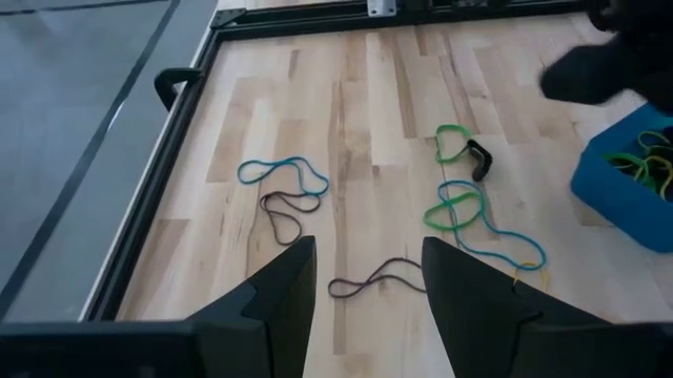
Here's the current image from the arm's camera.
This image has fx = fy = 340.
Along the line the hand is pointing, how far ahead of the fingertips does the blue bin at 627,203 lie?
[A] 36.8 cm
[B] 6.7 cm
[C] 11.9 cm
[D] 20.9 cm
D
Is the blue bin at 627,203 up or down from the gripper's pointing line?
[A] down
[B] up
A
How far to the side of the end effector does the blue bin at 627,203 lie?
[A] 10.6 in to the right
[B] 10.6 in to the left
A
